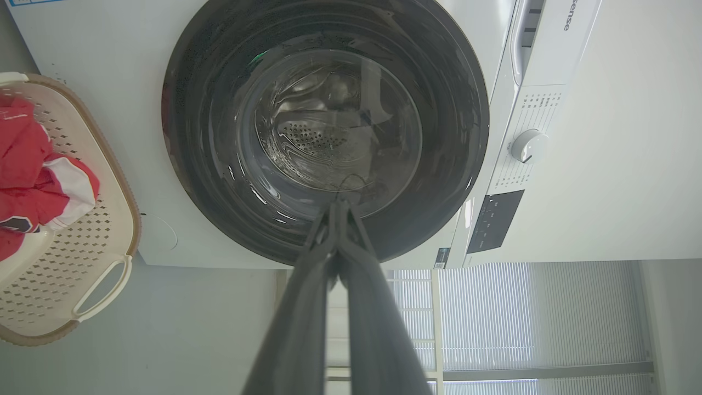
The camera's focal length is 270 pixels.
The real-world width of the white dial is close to 2.1 inches.
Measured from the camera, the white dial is 17.2 inches away.
